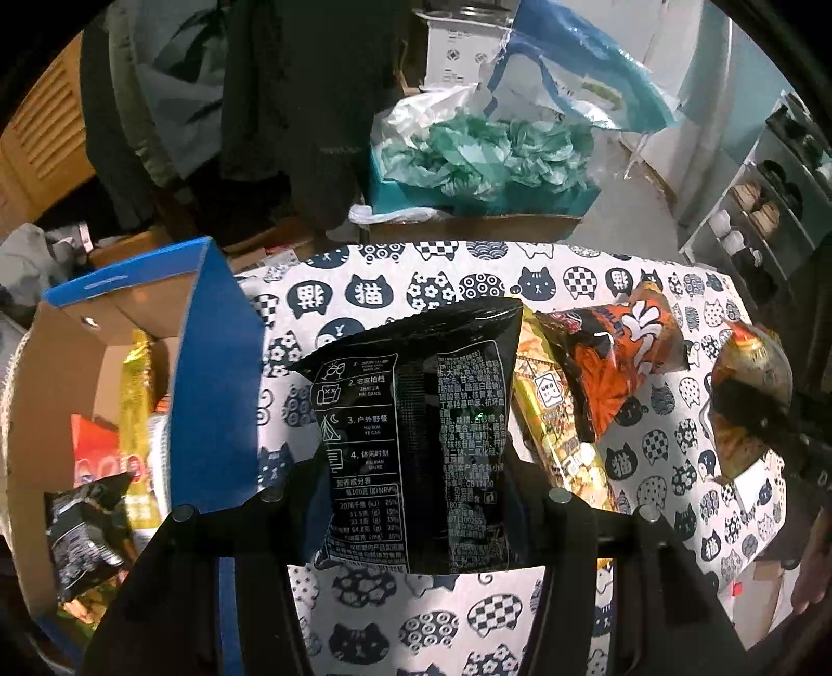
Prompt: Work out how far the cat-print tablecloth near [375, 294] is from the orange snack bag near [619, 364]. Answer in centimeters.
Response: 19.6 centimeters

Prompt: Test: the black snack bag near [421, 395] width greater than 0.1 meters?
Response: No

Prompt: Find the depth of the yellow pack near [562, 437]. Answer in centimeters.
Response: 20.1 centimeters

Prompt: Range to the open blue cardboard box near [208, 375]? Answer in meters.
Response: 0.147 meters

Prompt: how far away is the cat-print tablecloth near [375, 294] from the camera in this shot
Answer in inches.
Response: 10.1 inches

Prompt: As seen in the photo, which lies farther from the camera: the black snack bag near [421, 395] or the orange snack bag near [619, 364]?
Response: The orange snack bag

